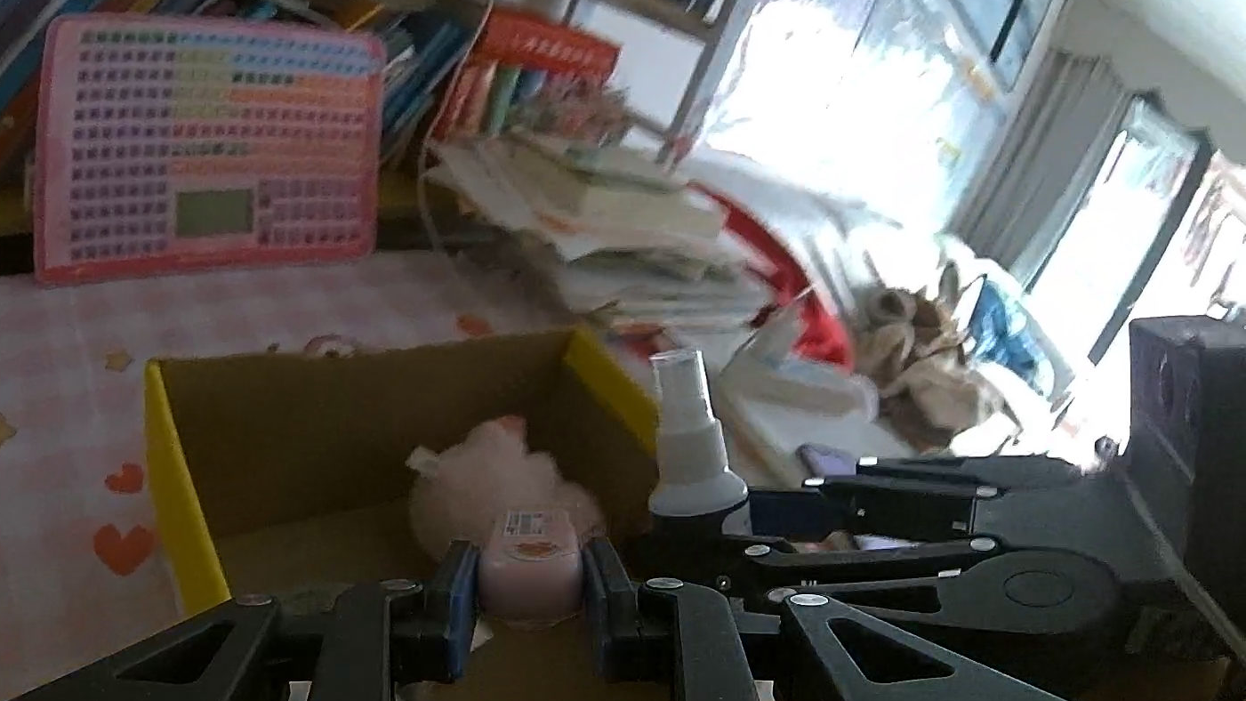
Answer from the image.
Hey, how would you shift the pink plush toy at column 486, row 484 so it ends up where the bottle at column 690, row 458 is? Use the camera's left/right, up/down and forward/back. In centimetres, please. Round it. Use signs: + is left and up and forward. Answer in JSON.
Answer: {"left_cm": -7, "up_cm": 2, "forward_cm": -12}
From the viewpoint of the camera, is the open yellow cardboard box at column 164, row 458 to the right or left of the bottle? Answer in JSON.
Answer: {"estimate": "left"}
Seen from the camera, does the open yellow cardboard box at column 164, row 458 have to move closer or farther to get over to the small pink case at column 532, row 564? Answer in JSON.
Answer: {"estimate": "closer"}
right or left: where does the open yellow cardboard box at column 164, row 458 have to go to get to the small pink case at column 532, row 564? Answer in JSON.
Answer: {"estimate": "right"}
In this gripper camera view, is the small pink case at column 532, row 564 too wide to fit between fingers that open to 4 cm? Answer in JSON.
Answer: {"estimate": false}
